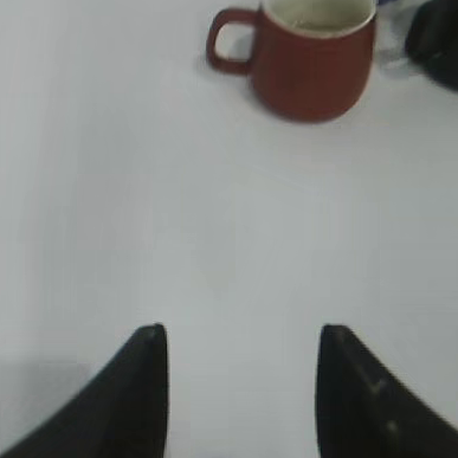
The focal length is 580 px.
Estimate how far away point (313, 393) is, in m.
0.312
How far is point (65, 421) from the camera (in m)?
0.081
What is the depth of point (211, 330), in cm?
33.3
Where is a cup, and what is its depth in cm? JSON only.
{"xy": [297, 79], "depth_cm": 40.1}
